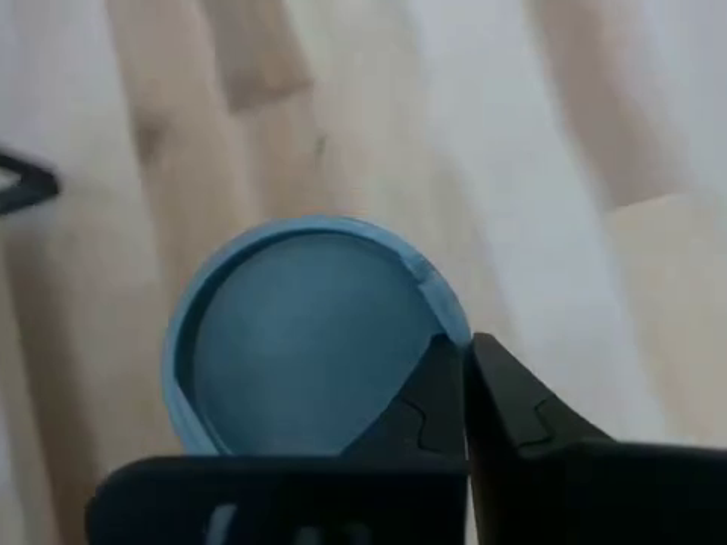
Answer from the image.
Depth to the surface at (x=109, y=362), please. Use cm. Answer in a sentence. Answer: From the viewpoint of this photo, the surface at (x=109, y=362) is 21.0 cm away.
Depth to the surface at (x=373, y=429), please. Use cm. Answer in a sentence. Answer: From the viewpoint of this photo, the surface at (x=373, y=429) is 6.5 cm away.
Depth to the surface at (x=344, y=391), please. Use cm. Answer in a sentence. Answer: From the viewpoint of this photo, the surface at (x=344, y=391) is 11.6 cm away.
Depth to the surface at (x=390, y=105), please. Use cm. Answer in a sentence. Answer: From the viewpoint of this photo, the surface at (x=390, y=105) is 20.3 cm away.
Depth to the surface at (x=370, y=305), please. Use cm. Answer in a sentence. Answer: From the viewpoint of this photo, the surface at (x=370, y=305) is 11.3 cm away.
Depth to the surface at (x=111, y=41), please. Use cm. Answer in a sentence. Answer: From the viewpoint of this photo, the surface at (x=111, y=41) is 22.8 cm away.
